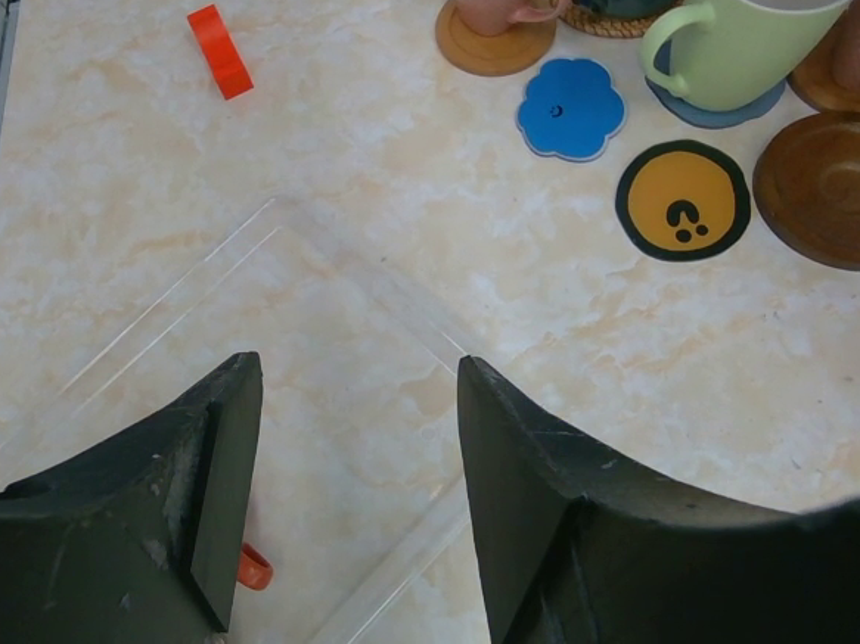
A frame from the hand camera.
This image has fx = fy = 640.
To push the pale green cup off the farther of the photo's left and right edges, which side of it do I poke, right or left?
right
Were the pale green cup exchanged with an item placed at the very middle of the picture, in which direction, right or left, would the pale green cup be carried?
left
